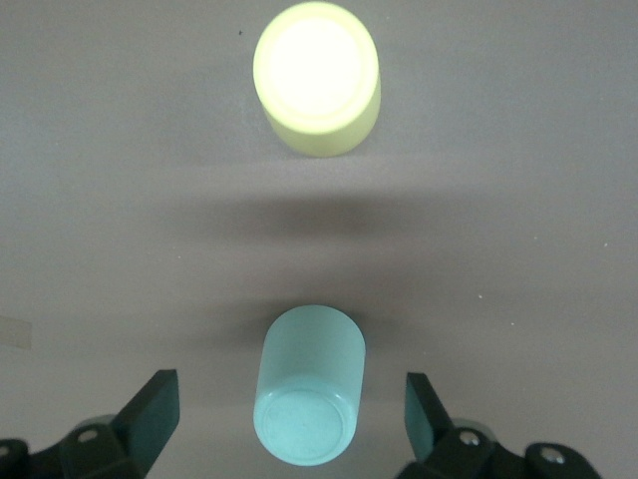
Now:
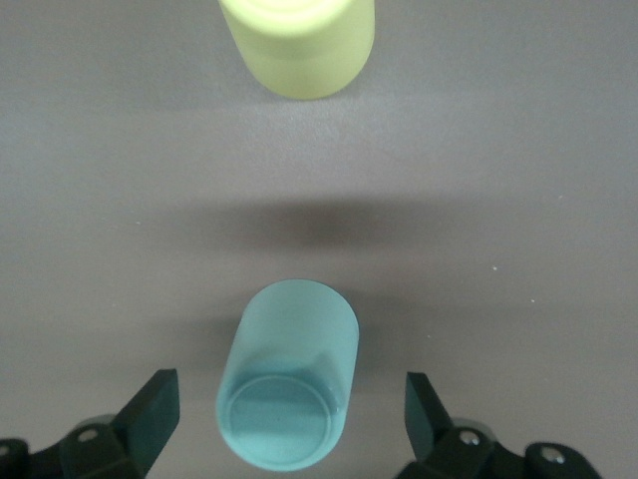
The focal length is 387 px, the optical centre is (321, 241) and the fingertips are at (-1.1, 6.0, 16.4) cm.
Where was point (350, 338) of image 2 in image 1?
[358, 355]
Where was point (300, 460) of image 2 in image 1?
[320, 457]
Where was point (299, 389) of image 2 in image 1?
[318, 400]
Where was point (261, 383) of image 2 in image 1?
[289, 396]
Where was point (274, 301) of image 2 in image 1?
[294, 325]
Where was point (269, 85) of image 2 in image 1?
[292, 146]
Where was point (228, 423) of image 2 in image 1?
[264, 428]
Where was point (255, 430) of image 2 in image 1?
[284, 433]
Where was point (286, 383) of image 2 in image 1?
[309, 396]
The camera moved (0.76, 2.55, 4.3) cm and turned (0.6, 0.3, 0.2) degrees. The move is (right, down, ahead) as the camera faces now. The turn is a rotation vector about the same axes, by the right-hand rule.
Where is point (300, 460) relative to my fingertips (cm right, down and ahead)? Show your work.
Match in image 1: (320, 457)
Lens distortion: small
Without the rotation = (320, 457) rotated by (-0.6, -0.3, -0.2) degrees = (319, 462)
Parallax in x = 319 - 300 = 19 px
Pixels from centre = 319 - 321 = -2 px
Depth = (focal length * move right - pixels from centre * move ahead) / parallax = (387 * 0.76 - (-2) * 4.3) / 19 = (294.12 - (-8.6)) / 19 = 302.72 / 19 = 15.9 cm
Right of the camera = (x - centre x) * depth / focal length = (300 - 321) * 15.9 / 387 = -0.9 cm
Down from the camera = (y - centre y) * depth / focal length = (460 - 241) * 15.9 / 387 = 9.0 cm
Offset = (right, down, depth) - fingertips = (-0.9, 9.0, 15.9) - (-1.1, 6.0, 16.4) = (0.2, 3.0, -0.5) cm
Between the fingers? no
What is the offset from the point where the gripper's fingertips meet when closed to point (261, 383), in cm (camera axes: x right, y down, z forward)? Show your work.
Match in image 1: (289, 396)
Lens distortion: small
Without the rotation = (289, 396) rotated by (-0.6, -0.3, -0.2) degrees = (287, 401)
Parallax in x = 287 - 261 = 26 px
Pixels from centre = 287 - 321 = -34 px
Depth = (focal length * move right - pixels from centre * move ahead) / parallax = (387 * 0.76 - (-34) * 4.3) / 26 = (294.12 - (-146.2)) / 26 = 440.32 / 26 = 16.9 cm
Right of the camera = (x - centre x) * depth / focal length = (261 - 321) * 16.9 / 387 = -2.6 cm
Down from the camera = (y - centre y) * depth / focal length = (383 - 241) * 16.9 / 387 = 6.2 cm
Offset = (right, down, depth) - fingertips = (-2.6, 6.2, 16.9) - (-1.1, 6.0, 16.4) = (-1.5, 0.2, 0.5) cm
Between the fingers? yes
